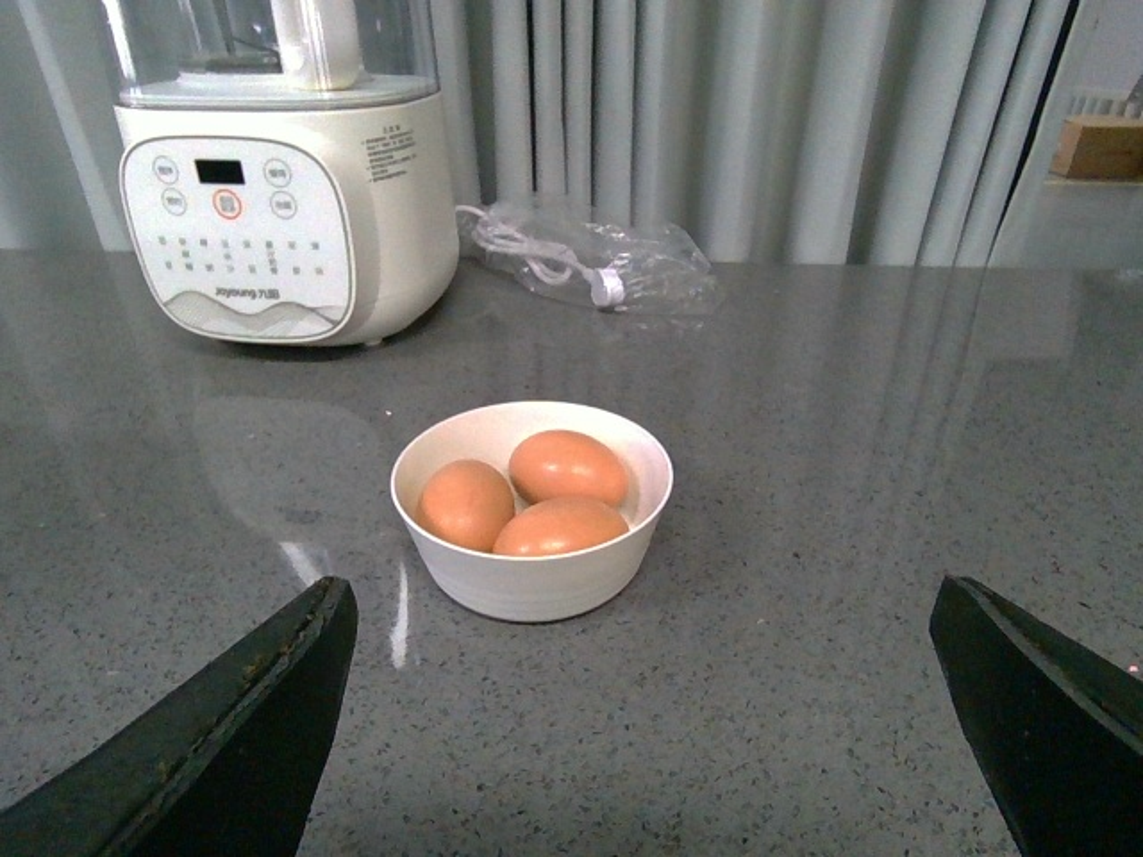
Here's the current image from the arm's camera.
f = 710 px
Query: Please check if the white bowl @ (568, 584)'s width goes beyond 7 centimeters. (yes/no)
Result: yes
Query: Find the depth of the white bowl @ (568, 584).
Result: 270 millimeters, roughly.
